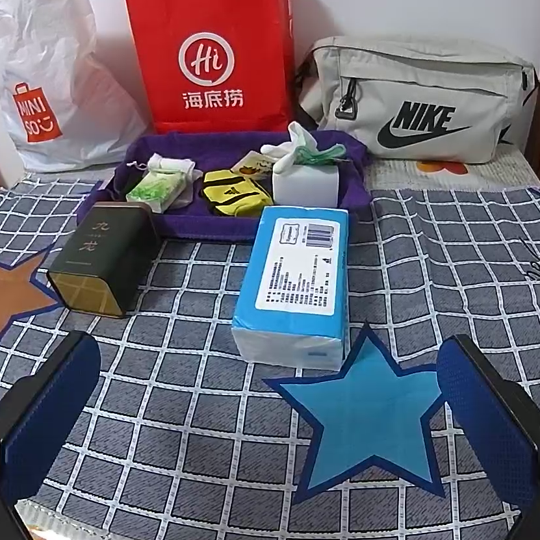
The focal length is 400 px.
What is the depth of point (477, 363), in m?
0.086
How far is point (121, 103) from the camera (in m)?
0.601
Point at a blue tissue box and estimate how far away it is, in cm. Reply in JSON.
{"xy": [292, 305], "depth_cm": 31.8}
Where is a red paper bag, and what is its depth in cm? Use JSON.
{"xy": [212, 40], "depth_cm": 53.0}
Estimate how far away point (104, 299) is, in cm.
37.1
